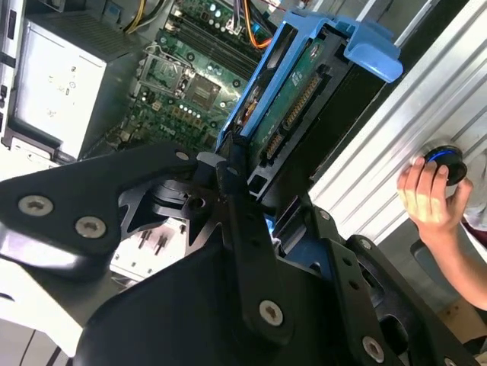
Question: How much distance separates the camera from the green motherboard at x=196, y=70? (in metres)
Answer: Roughly 0.438 m.

